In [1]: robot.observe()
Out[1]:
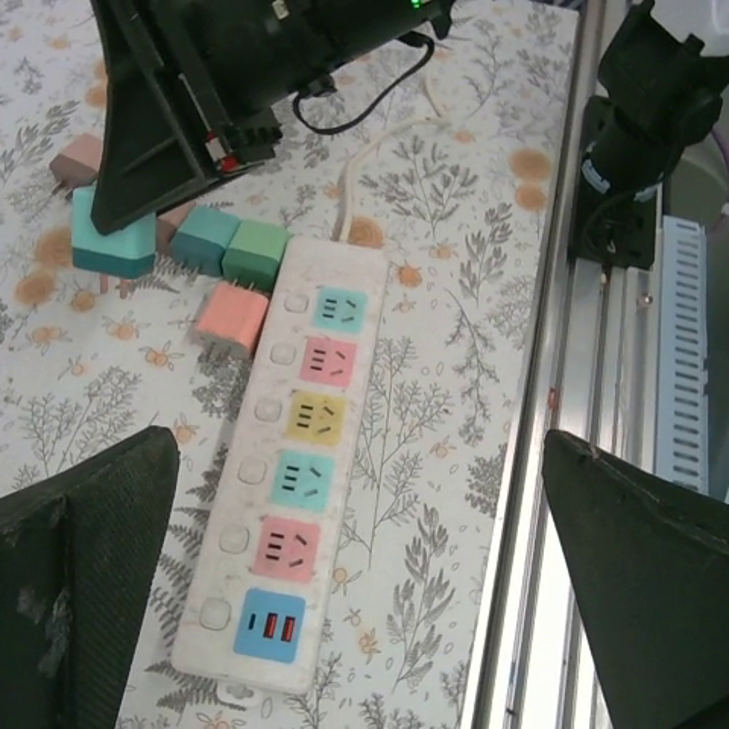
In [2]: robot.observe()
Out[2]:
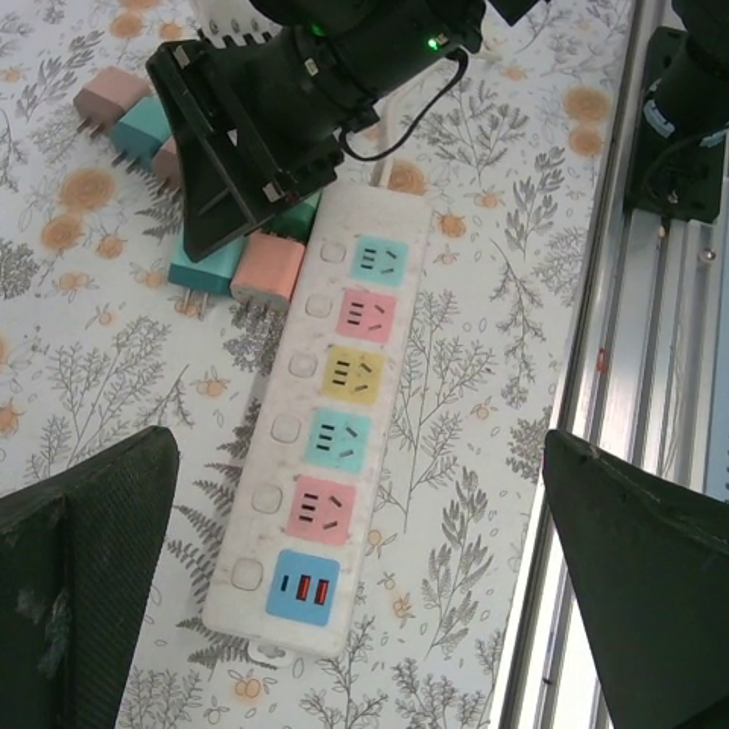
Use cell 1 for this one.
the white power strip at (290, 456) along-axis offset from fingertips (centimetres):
11
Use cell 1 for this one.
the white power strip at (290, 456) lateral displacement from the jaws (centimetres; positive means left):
4
